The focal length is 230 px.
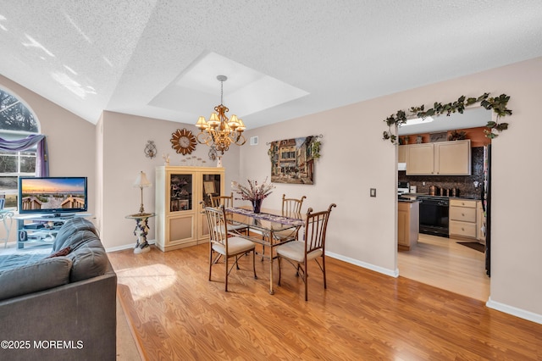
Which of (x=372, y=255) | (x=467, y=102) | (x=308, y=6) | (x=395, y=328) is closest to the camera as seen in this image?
(x=308, y=6)

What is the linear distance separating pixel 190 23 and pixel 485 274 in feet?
14.5

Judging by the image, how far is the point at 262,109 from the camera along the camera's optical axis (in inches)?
152

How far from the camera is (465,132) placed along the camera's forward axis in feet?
16.4

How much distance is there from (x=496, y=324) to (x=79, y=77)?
5.14 meters

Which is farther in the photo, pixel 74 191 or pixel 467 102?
pixel 74 191

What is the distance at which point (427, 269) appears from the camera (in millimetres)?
3314

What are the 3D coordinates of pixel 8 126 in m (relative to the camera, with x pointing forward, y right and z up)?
(4.25, -4.82, 0.99)

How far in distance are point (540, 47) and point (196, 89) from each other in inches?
157

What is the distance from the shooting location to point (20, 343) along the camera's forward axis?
1241 millimetres

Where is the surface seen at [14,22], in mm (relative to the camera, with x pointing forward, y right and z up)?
(2113, -2334, 1439)

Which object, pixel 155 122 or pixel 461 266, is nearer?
pixel 461 266

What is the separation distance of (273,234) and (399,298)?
5.07ft

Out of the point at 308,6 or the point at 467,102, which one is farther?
the point at 467,102

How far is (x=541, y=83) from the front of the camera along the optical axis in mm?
2127

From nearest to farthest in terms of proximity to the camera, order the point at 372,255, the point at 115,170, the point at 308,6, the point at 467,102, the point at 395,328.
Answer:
1. the point at 308,6
2. the point at 395,328
3. the point at 467,102
4. the point at 372,255
5. the point at 115,170

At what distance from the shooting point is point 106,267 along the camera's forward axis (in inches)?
62.3

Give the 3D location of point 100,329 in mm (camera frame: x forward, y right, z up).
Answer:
(1439, -1059, -922)

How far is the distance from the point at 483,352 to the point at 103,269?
282 centimetres

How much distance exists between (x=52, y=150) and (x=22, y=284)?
14.5 feet

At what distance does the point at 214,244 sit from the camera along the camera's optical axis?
3.02 metres

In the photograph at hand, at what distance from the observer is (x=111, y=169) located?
3.98 m

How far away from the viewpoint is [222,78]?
10.9 feet
